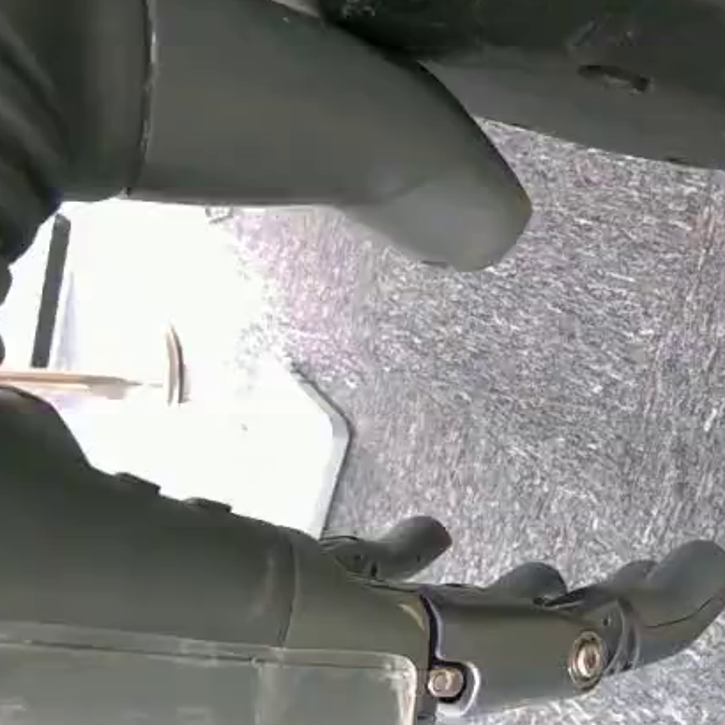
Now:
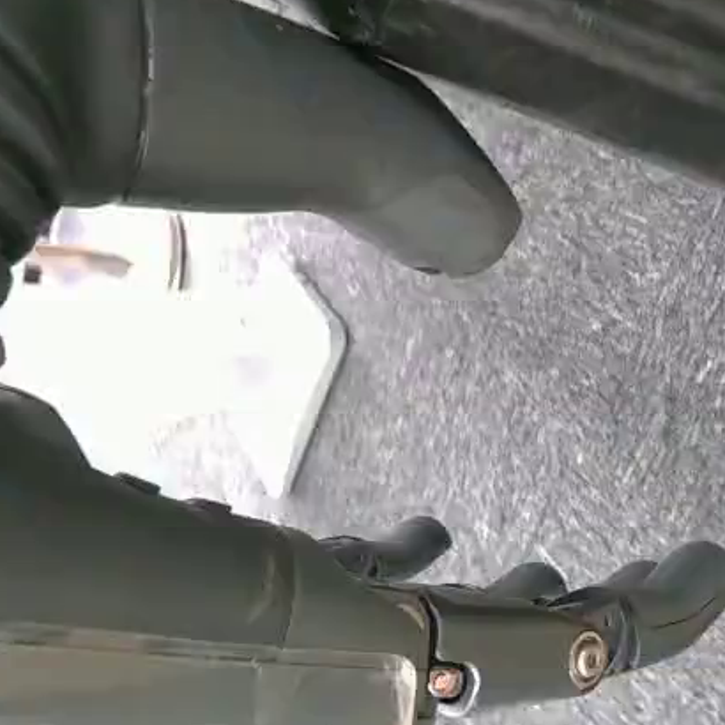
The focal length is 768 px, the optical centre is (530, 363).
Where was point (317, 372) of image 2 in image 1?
[322, 469]
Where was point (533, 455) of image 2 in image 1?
[548, 527]
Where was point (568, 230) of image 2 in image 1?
[558, 299]
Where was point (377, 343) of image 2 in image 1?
[380, 433]
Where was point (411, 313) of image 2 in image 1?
[411, 399]
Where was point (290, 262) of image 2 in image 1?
[287, 364]
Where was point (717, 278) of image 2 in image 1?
[710, 326]
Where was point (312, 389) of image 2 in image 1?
[318, 488]
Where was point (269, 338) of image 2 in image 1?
[272, 441]
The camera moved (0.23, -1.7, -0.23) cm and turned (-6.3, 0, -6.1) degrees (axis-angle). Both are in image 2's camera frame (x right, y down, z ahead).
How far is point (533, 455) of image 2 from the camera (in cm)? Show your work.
In image 1: (548, 527)
Lens distortion: small
With the camera's turn undone = (548, 527) rotated by (6.3, 0, 6.1) degrees = (535, 442)
Shift in y = 442 − 455 = -13 px
Pixels from centre = 442 − 363 = 79 px
Depth = (focal length × move down − pixels from centre × move ahead) ÷ shift = (768 × (-1.7) − 79 × (-0.23)) ÷ (-13) = (-1305.6 − (-18.17)) ÷ (-13) = -1287.43 ÷ (-13) = 99.0 cm
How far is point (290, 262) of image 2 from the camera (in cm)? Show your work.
In image 1: (287, 364)
Lens distortion: small
With the camera's turn undone = (287, 364) rotated by (6.3, 0, 6.1) degrees = (291, 253)
Shift in y = 253 − 262 = -9 px, too small to triangulate
Estimated depth ≈ 156.0 cm
